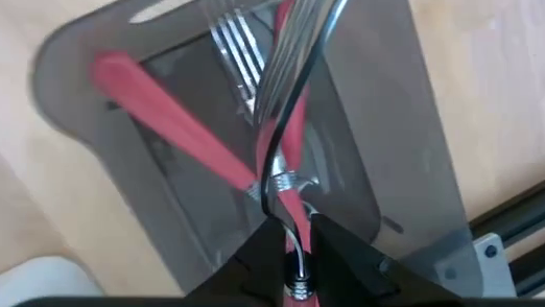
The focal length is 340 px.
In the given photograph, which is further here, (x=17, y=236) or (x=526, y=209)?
(x=526, y=209)

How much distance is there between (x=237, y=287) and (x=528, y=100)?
0.899 ft

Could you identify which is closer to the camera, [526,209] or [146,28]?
[146,28]

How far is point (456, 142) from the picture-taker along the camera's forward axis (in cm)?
24.7

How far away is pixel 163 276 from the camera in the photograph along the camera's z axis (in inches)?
8.83

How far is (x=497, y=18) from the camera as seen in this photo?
0.23 meters

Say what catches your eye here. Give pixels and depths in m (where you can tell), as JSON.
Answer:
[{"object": "grey translucent bin", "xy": [402, 125], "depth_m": 0.233}, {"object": "red-handled fork", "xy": [299, 214]}]

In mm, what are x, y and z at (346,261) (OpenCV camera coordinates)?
(16, 23, 72)

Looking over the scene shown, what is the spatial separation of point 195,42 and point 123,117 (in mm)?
61

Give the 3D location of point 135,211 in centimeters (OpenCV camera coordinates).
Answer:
(-8.7, 3.7, 21.2)

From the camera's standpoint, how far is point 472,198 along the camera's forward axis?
0.26 meters

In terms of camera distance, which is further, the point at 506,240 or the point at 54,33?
the point at 506,240

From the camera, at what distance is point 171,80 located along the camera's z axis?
7.89 inches

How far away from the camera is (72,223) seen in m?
0.21

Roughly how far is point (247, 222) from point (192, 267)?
49 mm

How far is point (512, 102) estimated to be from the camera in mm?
246

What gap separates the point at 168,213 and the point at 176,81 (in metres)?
0.08

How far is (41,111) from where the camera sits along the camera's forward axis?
7.50 inches
